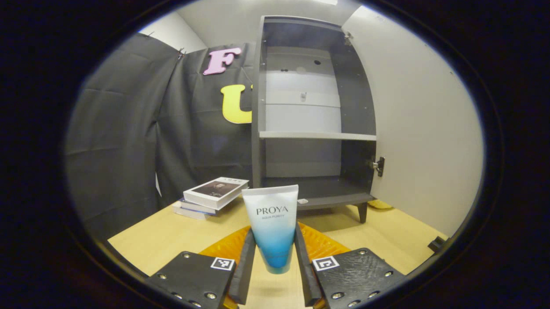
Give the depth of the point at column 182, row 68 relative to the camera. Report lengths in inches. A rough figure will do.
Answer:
31 in
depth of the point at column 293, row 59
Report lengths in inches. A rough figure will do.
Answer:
24 in
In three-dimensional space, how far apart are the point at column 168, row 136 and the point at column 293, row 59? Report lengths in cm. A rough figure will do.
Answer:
101 cm
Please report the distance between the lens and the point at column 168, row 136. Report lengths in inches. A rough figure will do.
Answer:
31 in
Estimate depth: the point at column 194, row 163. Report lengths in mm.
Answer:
856 mm
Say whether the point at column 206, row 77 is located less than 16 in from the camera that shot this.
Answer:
no
